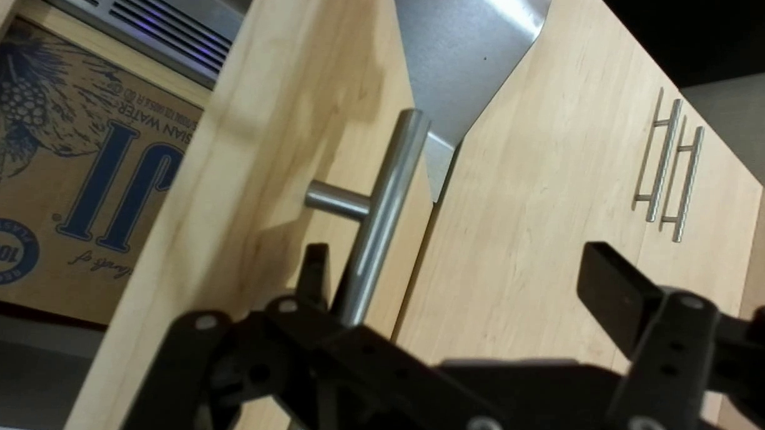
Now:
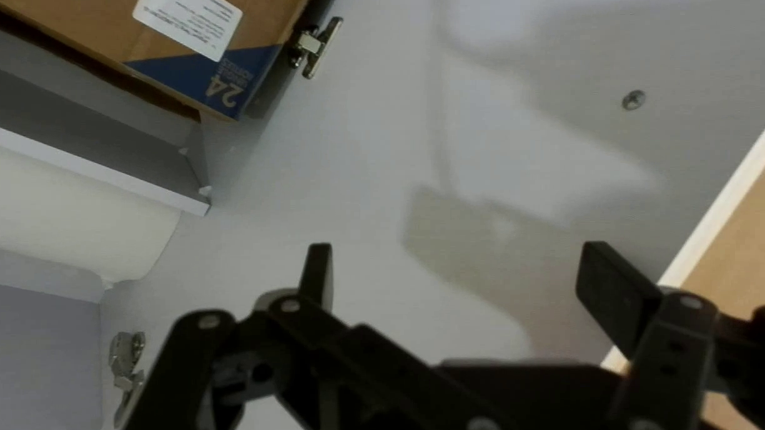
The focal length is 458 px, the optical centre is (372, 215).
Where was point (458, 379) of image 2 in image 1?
on the gripper
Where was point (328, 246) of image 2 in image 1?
on the gripper
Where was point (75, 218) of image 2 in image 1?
out of view
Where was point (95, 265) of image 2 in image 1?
out of view
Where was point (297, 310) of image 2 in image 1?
on the gripper
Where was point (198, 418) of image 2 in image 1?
on the gripper
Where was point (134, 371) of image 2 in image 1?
out of view
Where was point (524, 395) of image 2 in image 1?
on the gripper
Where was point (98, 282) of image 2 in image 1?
out of view
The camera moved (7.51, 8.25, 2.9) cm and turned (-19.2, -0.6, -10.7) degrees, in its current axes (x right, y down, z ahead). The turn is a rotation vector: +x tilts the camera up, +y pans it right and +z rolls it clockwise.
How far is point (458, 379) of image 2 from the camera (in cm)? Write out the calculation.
Same point in image 1: it moves with the camera, so can't triangulate
Depth ≈ 9.2 cm
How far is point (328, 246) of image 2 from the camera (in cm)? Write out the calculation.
Same point in image 1: it moves with the camera, so can't triangulate
Depth ≈ 15.4 cm
